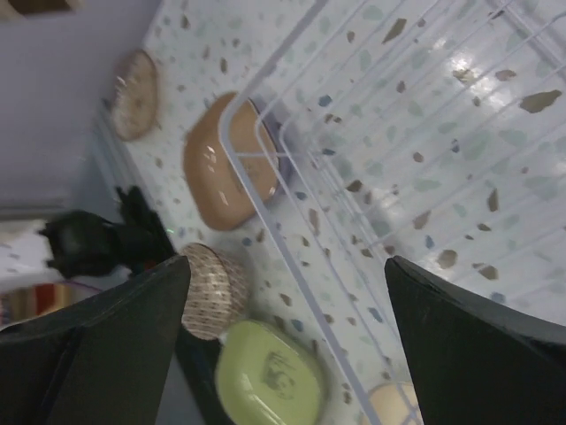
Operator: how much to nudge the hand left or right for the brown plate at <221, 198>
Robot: Relative to the jaws, the side-to-side position of the brown plate at <221, 198> is 9 cm left.
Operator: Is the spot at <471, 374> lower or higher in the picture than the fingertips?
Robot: The spot at <471, 374> is lower in the picture.
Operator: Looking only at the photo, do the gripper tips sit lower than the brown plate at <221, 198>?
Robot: Yes.
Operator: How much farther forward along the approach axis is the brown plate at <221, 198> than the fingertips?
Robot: Ignoring sideways offset, the brown plate at <221, 198> is ahead of the fingertips along the tool axis by 23 cm.
